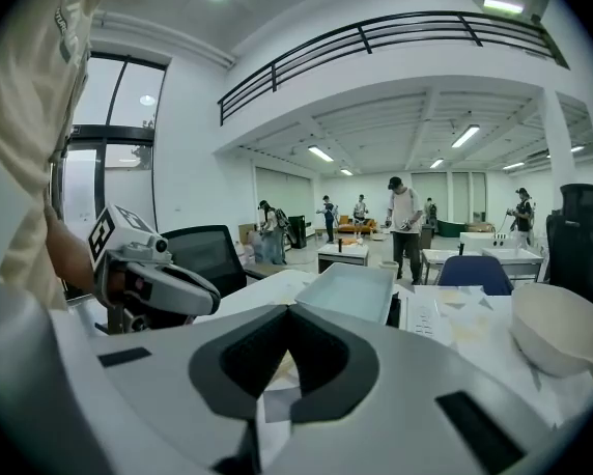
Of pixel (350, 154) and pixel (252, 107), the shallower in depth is pixel (252, 107).
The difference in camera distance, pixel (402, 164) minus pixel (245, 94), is two hundred twenty-one centimetres.
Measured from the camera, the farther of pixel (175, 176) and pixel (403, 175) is pixel (403, 175).
